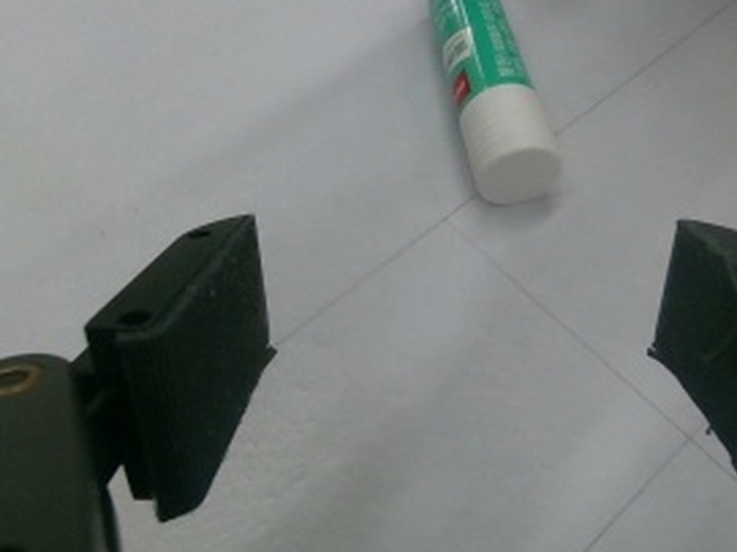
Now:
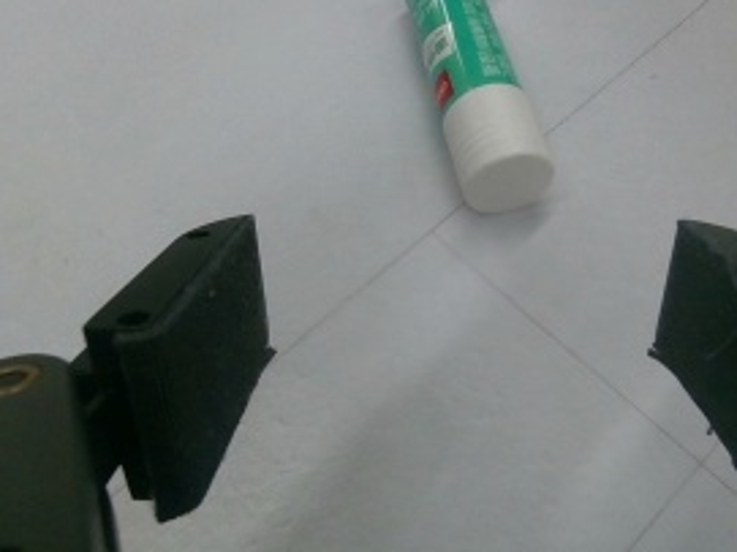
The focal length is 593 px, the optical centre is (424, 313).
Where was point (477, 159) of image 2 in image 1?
[490, 152]
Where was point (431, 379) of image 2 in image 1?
[441, 353]
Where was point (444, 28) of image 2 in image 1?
[464, 32]
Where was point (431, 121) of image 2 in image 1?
[448, 116]
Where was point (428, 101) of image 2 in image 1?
[446, 99]
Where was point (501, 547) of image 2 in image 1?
[502, 508]
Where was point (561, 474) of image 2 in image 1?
[560, 444]
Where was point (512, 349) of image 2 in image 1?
[518, 328]
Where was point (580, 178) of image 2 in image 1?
[587, 174]
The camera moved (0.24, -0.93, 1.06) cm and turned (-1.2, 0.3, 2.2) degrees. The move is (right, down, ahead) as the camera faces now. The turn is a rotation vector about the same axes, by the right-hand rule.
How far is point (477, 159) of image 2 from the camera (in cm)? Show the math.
In image 1: (490, 152)
Lens distortion: small
With the camera's turn undone = (490, 152) rotated by (1.2, -0.3, -2.2) degrees = (481, 136)
Parallax in y = 136 - 159 = -23 px
Pixels from centre = 136 - 313 = -177 px
Depth = (focal length · move down - pixels from centre · move ahead) / parallax = (593 · (-0.93) - (-177) · 1.06) / (-23) = (-551.49 - (-187.62)) / (-23) = -363.87 / (-23) = 15.8 cm
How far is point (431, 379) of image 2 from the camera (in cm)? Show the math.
In image 1: (441, 353)
Lens distortion: small
With the camera's turn undone = (441, 353) rotated by (1.2, -0.3, -2.2) degrees = (439, 340)
Parallax in y = 340 - 379 = -39 px
Pixels from centre = 340 - 313 = 27 px
Depth = (focal length · move down - pixels from centre · move ahead) / parallax = (593 · (-0.93) - 27 · 1.06) / (-39) = (-551.49 - 28.62) / (-39) = -580.11 / (-39) = 14.9 cm
